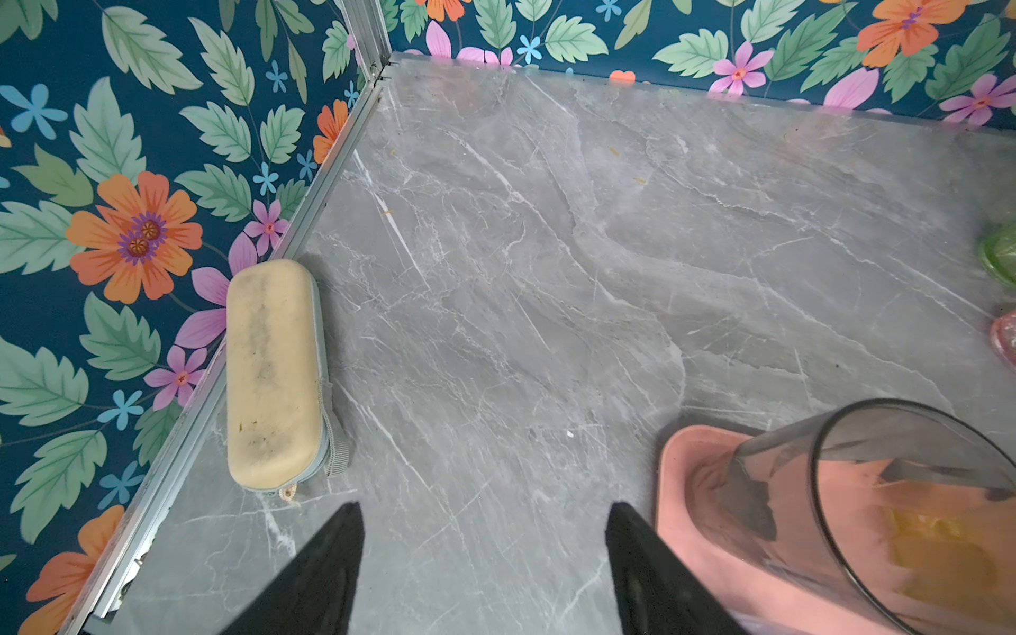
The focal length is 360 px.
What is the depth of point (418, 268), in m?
0.36
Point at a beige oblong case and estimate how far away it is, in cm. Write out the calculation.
Position in the image: (283, 433)
Edge pixels: (251, 267), (293, 484)
Span in the image = √((293 - 251)² + (484 - 267)²) = 221 px
Actual span ≈ 17.3 cm
Distance from the camera = focal length · actual span / span in the image = 360 · 17.3 / 221 = 28.2 cm
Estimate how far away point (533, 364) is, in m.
0.31
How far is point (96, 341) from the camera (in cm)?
28.5
